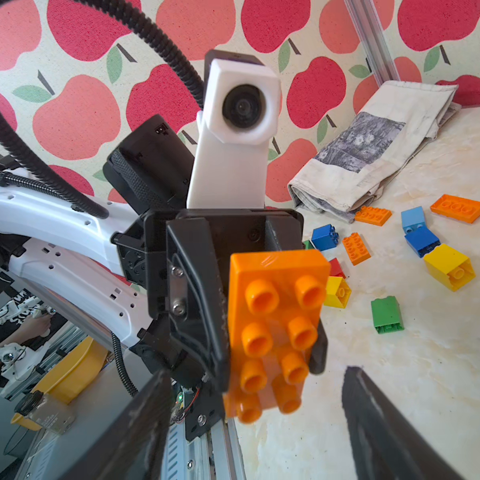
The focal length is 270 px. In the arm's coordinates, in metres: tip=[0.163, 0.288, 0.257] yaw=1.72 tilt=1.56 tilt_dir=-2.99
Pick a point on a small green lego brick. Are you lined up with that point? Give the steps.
Small green lego brick: at (385, 307)
Where the gripper would land if lowered vertically: (256, 384)
Error right in the image ≈ 0.059 m
Error up in the image ≈ 0.211 m
Image right, in the arm's axes = (cos(yaw), sin(yaw)) = (cos(1.72), sin(1.72)) = (-0.149, 0.989)
Image up, in the arm's axes = (-sin(yaw), cos(yaw)) = (-0.989, -0.149)
Move = error right * image right + error up * image up = 0.059 * (-0.149, 0.989) + 0.211 * (-0.989, -0.149) = (-0.217, 0.027) m
New position = tip + move = (0.163, 0.288) + (-0.217, 0.027) = (-0.054, 0.315) m
Distance to move = sqrt((-0.217)^2 + 0.027^2) = 0.219 m
Lined up (within 0.02 m)? 0.219 >= 0.02, so no
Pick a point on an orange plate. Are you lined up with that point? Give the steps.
Orange plate: at (462, 209)
Where the gripper would land if lowered vertically: (256, 384)
Error right in the image ≈ 0.220 m
Error up in the image ≈ 0.305 m
Image right, in the arm's axes = (cos(yaw), sin(yaw)) = (cos(1.72), sin(1.72)) = (-0.149, 0.989)
Image up, in the arm's axes = (-sin(yaw), cos(yaw)) = (-0.989, -0.149)
Move = error right * image right + error up * image up = 0.220 * (-0.149, 0.989) + 0.305 * (-0.989, -0.149) = (-0.334, 0.172) m
New position = tip + move = (0.163, 0.288) + (-0.334, 0.172) = (-0.171, 0.460) m
Distance to move = sqrt((-0.334)^2 + 0.172^2) = 0.376 m
Lined up (within 0.02 m)? 0.376 >= 0.02, so no
